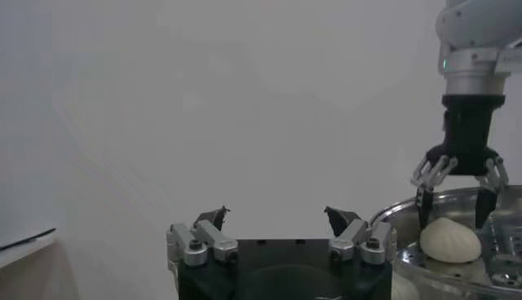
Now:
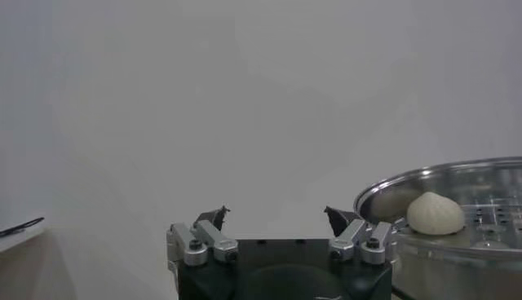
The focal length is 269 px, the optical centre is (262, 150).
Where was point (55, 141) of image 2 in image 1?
[71, 153]
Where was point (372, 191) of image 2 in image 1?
[385, 214]
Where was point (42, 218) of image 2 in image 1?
[54, 229]
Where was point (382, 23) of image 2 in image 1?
[395, 45]
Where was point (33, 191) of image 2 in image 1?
[47, 201]
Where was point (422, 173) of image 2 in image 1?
[436, 197]
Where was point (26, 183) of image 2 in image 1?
[41, 193]
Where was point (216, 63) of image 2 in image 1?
[230, 81]
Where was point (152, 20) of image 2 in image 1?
[170, 39]
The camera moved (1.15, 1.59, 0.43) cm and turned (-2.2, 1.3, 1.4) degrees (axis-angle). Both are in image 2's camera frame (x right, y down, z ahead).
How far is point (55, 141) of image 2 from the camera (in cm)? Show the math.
Same point in image 1: (71, 153)
Lens distortion: small
Without the rotation = (71, 153) rotated by (2.2, -1.3, -1.4) degrees = (62, 147)
Disparity in x = 62 - 55 = 7 px, too small to triangulate
Estimated depth ~ 62.5 cm
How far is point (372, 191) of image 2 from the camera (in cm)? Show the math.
Same point in image 1: (385, 214)
Lens distortion: small
Without the rotation = (385, 214) rotated by (2.2, -1.3, -1.4) degrees = (378, 200)
Disparity in y = 200 - 191 = 9 px, too small to triangulate
Estimated depth ~ 42.6 cm
